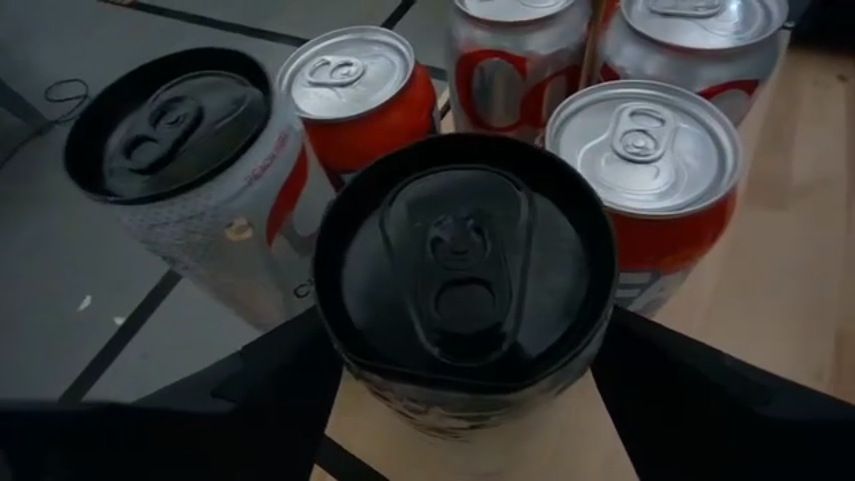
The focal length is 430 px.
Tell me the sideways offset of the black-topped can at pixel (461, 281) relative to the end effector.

0.4 centimeters to the left

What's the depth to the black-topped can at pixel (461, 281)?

approx. 8.1 centimeters

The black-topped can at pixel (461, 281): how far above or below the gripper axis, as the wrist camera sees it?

2.1 centimeters up

